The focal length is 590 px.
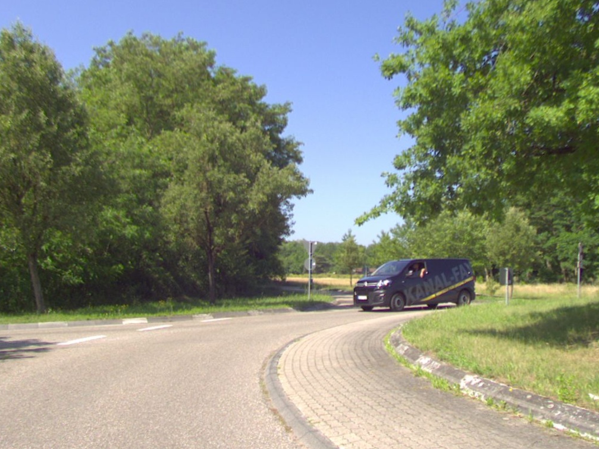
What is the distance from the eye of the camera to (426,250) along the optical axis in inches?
1729

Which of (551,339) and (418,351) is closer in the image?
(418,351)

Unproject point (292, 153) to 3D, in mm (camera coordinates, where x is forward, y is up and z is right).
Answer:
(36826, 4222, -416)

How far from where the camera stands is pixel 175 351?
432 inches

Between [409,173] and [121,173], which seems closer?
[409,173]

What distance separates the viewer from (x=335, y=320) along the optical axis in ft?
60.6

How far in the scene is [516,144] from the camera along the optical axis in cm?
863

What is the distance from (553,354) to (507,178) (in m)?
2.41

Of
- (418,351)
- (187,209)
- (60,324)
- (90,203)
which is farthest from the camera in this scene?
(187,209)

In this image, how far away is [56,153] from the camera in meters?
18.0

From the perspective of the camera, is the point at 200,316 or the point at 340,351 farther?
the point at 200,316

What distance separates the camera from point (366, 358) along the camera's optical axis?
8.97 m

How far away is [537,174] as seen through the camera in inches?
351

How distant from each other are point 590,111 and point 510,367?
2.96 meters

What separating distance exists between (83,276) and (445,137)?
18462 mm

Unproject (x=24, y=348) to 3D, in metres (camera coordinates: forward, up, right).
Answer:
(11.63, -2.41, -5.52)

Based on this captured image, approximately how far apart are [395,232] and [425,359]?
46783 millimetres

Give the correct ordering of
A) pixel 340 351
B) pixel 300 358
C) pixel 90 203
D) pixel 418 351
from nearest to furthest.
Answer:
pixel 418 351 < pixel 300 358 < pixel 340 351 < pixel 90 203

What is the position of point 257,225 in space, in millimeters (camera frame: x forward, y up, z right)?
(22383, -65, -1578)

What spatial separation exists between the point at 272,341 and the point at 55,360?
4466mm

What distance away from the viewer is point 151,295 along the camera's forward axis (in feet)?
88.9

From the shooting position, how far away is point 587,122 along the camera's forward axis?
699 cm

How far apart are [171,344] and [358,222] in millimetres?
5071
